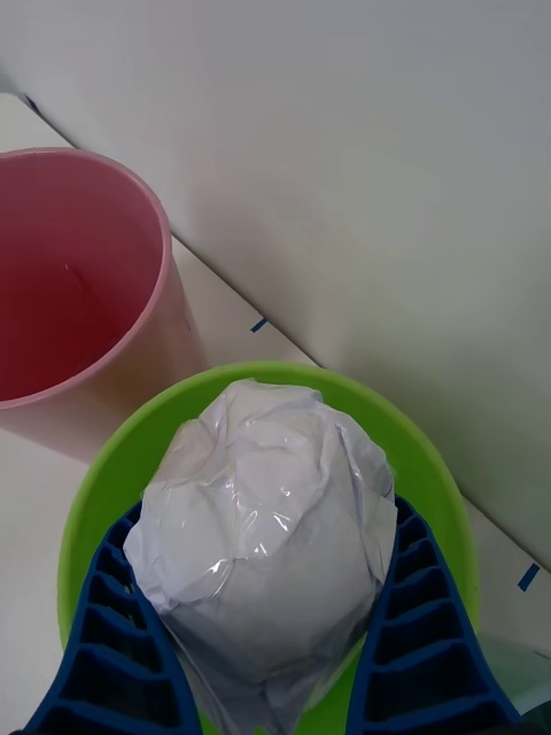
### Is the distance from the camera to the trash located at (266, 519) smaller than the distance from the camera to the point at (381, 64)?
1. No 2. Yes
2

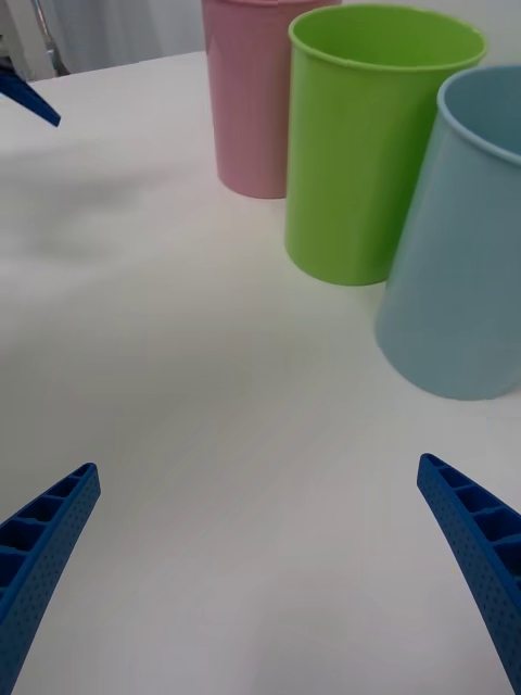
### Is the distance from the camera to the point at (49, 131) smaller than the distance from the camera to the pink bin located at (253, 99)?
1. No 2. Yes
1

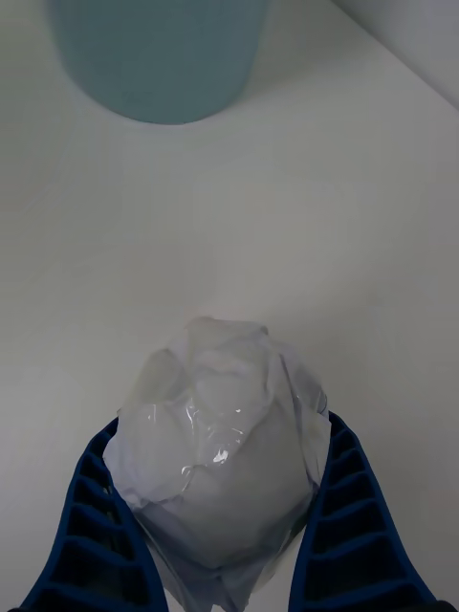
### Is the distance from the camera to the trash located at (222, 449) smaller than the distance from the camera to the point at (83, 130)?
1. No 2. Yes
2

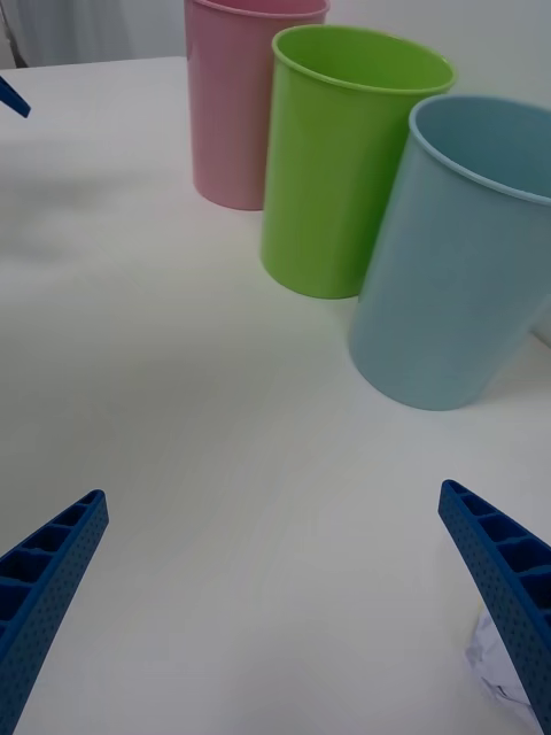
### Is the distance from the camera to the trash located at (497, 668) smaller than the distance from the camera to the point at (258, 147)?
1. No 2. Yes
2

